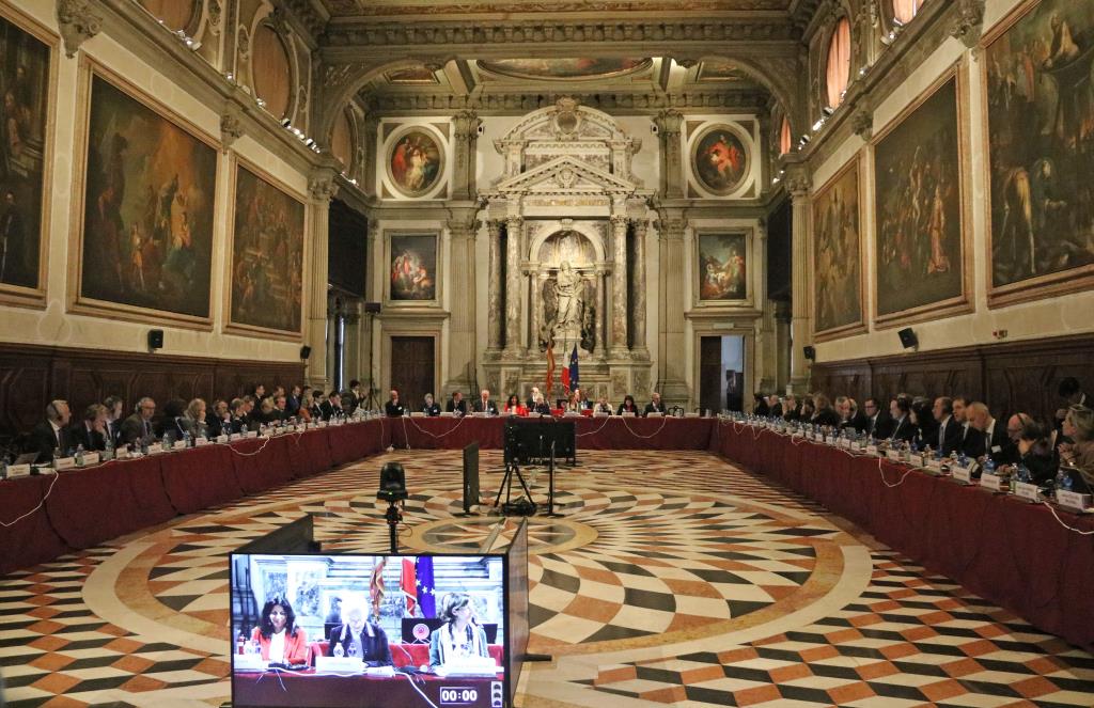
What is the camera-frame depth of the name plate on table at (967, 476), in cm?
575.4
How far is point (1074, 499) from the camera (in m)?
4.336
